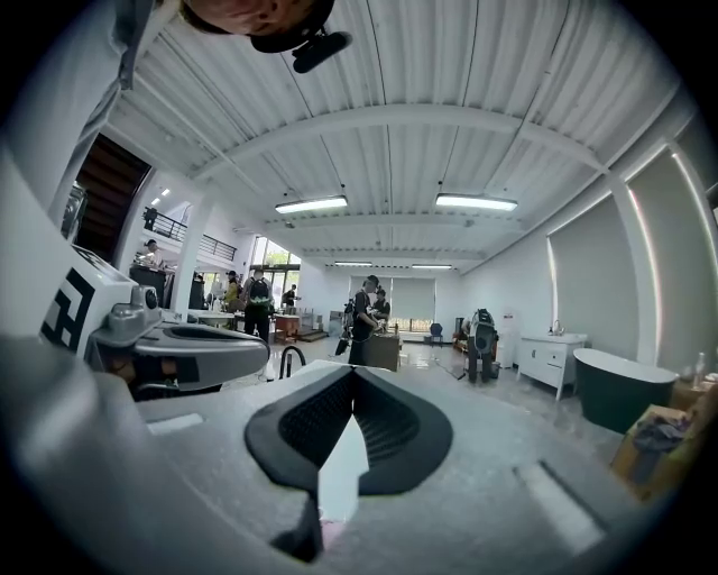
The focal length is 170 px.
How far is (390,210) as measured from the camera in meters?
2.846

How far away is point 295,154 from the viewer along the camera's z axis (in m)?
1.734

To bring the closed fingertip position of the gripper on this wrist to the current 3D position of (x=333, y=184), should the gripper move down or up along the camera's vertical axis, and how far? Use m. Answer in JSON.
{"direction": "up", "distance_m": 1.541}

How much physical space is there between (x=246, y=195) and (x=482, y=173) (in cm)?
369.2

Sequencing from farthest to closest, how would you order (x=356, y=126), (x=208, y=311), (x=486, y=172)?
(x=208, y=311) → (x=486, y=172) → (x=356, y=126)

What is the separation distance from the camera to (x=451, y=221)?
8.761ft

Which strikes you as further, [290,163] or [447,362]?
[447,362]

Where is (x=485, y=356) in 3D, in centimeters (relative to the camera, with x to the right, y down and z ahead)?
(210.6, 117.4, 224.8)

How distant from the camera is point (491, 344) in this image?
83.84 inches

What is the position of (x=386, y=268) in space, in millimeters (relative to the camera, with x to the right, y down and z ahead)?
(936, -476, 5120)

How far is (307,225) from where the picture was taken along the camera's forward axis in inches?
128.20

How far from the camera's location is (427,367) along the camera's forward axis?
3.098m

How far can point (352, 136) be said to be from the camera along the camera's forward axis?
1491mm

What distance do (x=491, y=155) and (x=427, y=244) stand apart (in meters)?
2.760

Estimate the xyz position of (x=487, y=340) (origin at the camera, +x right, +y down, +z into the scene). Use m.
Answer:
(2.020, 0.866, 2.152)

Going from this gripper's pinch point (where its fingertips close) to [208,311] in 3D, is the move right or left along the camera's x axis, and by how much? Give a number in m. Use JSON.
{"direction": "left", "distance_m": 2.439}

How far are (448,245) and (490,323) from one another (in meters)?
2.422

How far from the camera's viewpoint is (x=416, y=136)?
1397mm

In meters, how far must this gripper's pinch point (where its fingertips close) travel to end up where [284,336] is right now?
4.700

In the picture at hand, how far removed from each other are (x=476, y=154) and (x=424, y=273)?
380.6 centimetres

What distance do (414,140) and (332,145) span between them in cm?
91.8

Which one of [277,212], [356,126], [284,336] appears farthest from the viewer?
[284,336]

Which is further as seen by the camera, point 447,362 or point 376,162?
point 447,362

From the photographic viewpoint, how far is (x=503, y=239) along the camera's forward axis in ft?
10.104

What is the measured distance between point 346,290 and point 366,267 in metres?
0.902

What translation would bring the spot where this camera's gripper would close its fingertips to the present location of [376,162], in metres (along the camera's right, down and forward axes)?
(0.262, -1.574, 1.731)
